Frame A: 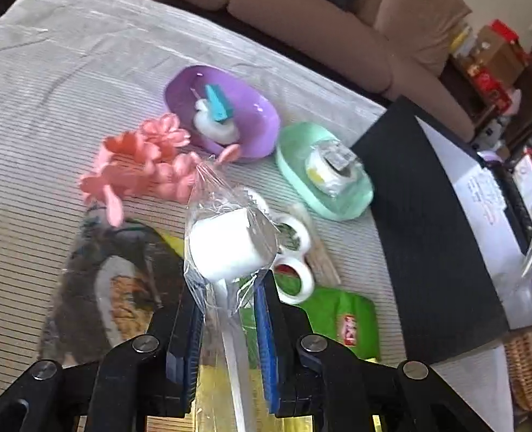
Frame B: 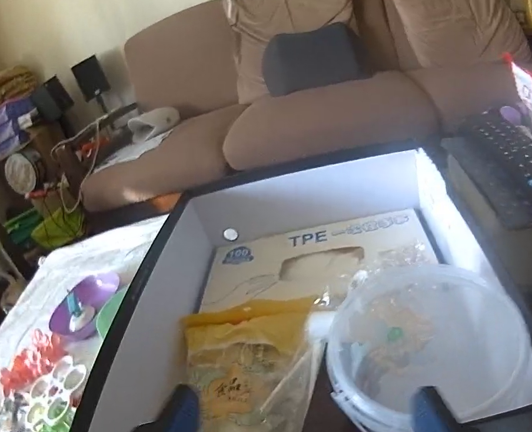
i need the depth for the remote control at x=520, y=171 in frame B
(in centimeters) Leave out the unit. 25.2
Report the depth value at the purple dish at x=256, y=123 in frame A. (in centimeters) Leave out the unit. 37.3
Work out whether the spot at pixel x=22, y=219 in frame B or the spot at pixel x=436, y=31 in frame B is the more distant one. spot at pixel x=22, y=219 in frame B
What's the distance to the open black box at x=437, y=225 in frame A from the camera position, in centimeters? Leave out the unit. 32.8
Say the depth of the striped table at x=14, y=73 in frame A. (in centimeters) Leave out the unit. 23.6
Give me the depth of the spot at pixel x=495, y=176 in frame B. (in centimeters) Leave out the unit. 27.6
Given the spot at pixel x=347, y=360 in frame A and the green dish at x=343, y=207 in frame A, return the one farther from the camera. green dish at x=343, y=207 in frame A
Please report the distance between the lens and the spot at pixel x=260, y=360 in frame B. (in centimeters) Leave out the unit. 28.9
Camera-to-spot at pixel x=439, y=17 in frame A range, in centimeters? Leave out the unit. 132.1
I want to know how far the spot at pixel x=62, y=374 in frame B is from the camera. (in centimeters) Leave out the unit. 39.5
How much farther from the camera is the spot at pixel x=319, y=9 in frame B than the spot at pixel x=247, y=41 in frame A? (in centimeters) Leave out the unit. 80.4
